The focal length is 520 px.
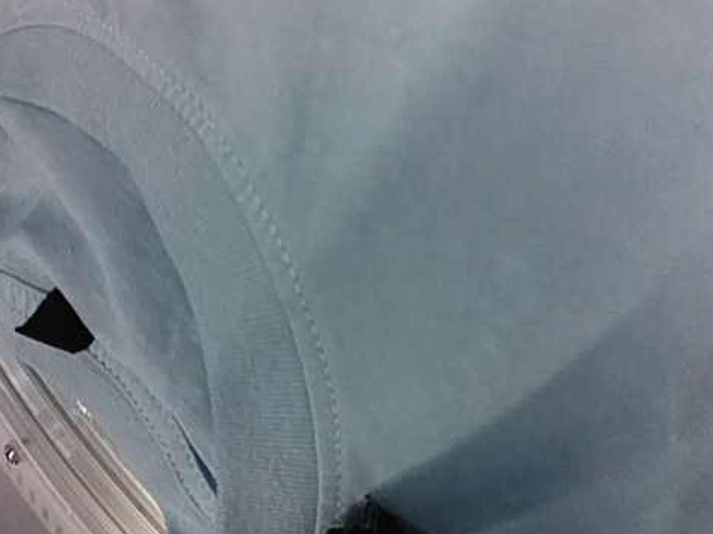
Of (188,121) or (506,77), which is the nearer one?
(506,77)

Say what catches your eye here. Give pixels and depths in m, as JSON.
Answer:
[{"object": "black tag", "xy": [55, 323], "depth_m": 0.116}]

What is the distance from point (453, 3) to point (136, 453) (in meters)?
0.118

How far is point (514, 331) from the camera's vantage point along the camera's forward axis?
75mm

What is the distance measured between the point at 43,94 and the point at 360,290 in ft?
0.292

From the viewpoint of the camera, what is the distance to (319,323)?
89 millimetres

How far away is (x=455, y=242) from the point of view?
0.076m

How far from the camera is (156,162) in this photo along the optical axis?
3.67 inches

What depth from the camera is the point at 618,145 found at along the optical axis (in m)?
0.063

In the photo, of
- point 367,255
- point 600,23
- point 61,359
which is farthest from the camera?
point 61,359

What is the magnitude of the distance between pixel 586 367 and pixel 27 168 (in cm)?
13.3

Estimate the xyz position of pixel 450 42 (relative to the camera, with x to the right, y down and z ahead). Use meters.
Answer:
(0.014, -0.032, 0.070)

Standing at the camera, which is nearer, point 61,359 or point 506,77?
point 506,77

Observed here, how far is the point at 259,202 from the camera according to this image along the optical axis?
0.291 ft

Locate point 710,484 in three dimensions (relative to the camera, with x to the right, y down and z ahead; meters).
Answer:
(0.058, 0.034, 0.065)

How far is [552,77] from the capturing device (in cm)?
6.5

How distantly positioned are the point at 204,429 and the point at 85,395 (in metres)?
0.040

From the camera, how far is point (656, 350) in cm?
6.7
